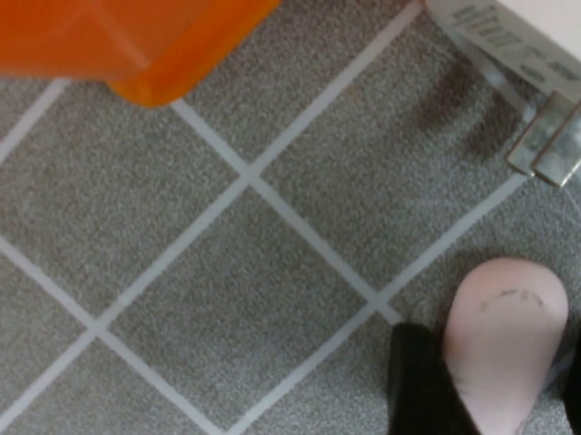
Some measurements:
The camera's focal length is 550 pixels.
Prompt: So is the pink handle @ (505,335) further from the camera than 20 cm, would you say? Write 1 for yes and 0 for no.
Response: 0

Prompt: How far into the scene is point (554,106), counting from the camera (centimeters)? Tell me briefly.
Response: The depth of point (554,106) is 10.0 cm.

Prompt: camera distance: point (371,56) less than point (431,366)? Write 1 for yes and 0 for no.
Response: 0

Prompt: How much depth separates point (458,57) from point (194,414) (centimeters)? Tell me briefly.
Response: Point (194,414) is more remote from the camera than point (458,57) by 2.0 cm.

Prompt: Could you tell me how far apart point (371,56) and the pink handle @ (505,335) really are (centimeters)? Tell me briefly.
Response: Between point (371,56) and the pink handle @ (505,335), the distance is 6.1 cm.

Prompt: Compute the norm of the vector from point (458,57) to point (194,414). (in centimeters) Tell me briefly.
Response: Point (194,414) lies at a distance from point (458,57) of about 9.8 cm.

Prompt: If I drew a straight line from point (63,288) to point (554,106), how long would it be (centimeters)? Tell me briefly.
Response: The estimated distance from point (554,106) to point (63,288) is 10.7 cm.

Prompt: Next, the distance between point (197,413) and point (431,366). (in centimeters) Tell me briefly.
Response: Point (197,413) and point (431,366) are 6.3 cm apart.

